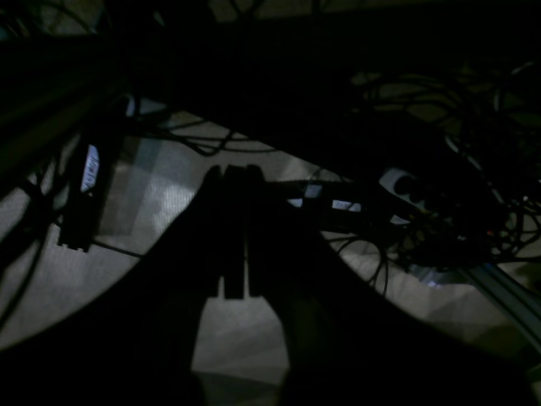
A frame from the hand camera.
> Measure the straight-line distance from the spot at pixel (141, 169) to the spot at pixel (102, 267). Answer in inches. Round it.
About 8 inches.
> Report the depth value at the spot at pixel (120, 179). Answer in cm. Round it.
About 55 centimeters.
